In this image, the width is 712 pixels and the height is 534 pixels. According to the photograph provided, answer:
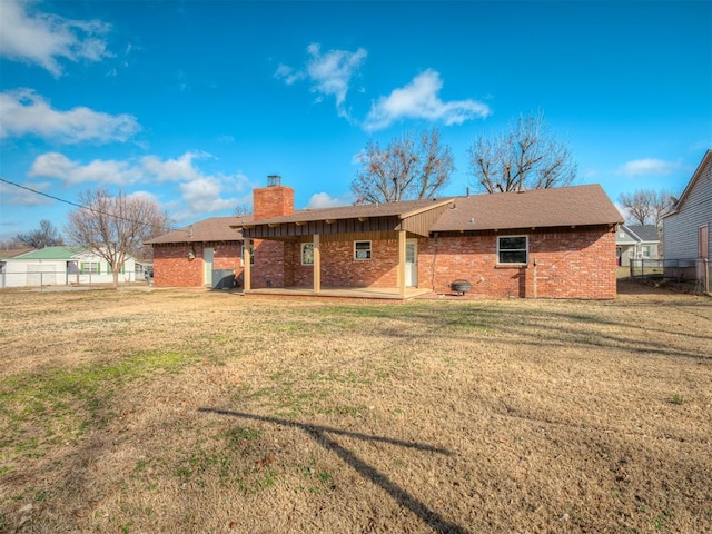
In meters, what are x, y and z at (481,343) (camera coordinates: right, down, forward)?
(2.11, 1.28, 6.59)

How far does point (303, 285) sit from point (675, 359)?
1501cm

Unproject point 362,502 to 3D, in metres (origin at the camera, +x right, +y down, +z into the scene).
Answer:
(0.04, 1.48, 2.45)

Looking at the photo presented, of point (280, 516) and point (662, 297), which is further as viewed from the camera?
point (662, 297)

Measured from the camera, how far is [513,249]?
47.6 ft

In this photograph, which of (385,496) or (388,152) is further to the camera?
(388,152)

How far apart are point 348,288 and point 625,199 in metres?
61.9

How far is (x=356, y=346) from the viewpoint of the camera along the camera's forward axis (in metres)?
6.45

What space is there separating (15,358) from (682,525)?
26.4ft

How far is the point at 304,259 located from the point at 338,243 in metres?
2.21

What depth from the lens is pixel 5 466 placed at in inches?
116

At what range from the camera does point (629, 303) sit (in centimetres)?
1192

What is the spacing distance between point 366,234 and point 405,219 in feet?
10.7

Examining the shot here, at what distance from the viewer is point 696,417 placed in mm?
3551

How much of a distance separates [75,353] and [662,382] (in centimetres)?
823

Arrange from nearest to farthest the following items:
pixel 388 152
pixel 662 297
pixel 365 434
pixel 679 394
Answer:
pixel 365 434, pixel 679 394, pixel 662 297, pixel 388 152

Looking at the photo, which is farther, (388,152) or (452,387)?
(388,152)

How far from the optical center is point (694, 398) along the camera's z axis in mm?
3996

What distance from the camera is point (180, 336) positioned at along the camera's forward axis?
7.53 metres

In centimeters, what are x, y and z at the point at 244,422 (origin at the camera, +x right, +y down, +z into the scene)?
(-104, 144, 362)

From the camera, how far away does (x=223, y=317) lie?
33.0 feet

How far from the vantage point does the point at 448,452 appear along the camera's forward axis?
3.02 m

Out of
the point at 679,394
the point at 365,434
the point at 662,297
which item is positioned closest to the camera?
the point at 365,434
